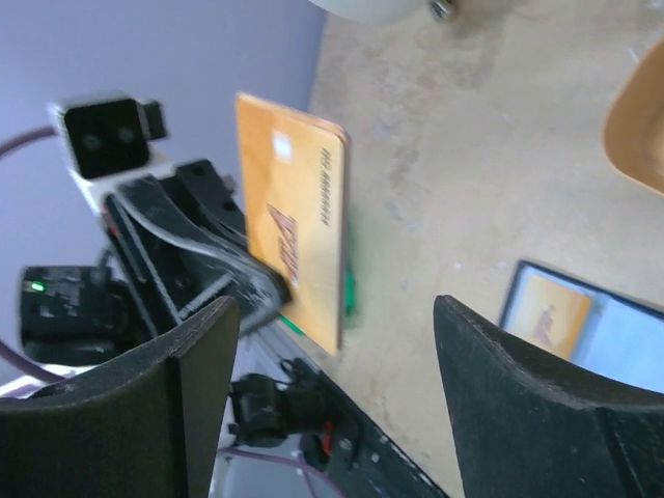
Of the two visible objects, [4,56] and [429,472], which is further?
[4,56]

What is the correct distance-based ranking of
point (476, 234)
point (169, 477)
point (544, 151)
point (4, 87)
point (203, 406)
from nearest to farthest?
point (169, 477) → point (203, 406) → point (544, 151) → point (476, 234) → point (4, 87)

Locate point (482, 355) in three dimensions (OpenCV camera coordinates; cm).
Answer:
(3.2, 2.3, 9.6)

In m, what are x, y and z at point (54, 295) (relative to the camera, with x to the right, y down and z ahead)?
(-0.169, 0.028, 0.276)

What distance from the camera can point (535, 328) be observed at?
0.369 m

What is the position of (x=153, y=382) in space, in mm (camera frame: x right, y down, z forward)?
(-32, 24, 80)

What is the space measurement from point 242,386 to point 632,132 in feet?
1.628

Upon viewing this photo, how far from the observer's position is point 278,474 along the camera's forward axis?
738 mm

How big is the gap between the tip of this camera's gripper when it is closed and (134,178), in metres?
0.149

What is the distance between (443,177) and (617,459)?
0.456 metres

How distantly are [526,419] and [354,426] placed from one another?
54.3 centimetres

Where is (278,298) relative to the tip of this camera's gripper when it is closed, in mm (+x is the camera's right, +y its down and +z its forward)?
(-22, 1, 26)

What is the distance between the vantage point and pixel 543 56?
1.292ft

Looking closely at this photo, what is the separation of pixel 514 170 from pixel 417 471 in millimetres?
332

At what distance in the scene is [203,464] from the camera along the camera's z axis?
0.108 metres

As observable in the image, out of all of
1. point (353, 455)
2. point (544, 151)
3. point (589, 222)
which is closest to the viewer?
point (589, 222)

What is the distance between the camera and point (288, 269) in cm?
17.1

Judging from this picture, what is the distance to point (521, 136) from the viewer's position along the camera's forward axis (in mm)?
407

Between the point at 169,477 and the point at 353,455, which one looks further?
the point at 353,455

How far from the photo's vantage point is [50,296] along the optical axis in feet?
0.901

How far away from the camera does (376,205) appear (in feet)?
1.940

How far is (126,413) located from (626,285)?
0.351 meters

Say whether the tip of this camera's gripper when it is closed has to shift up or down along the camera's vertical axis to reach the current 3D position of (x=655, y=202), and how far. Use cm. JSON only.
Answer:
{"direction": "up", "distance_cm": 5.0}

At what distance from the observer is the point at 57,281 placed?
27.9 cm

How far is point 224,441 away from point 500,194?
0.428 m

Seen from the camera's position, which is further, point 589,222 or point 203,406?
point 589,222

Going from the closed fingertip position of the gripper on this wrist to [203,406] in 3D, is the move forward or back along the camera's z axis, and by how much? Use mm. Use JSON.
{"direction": "back", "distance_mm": 41}
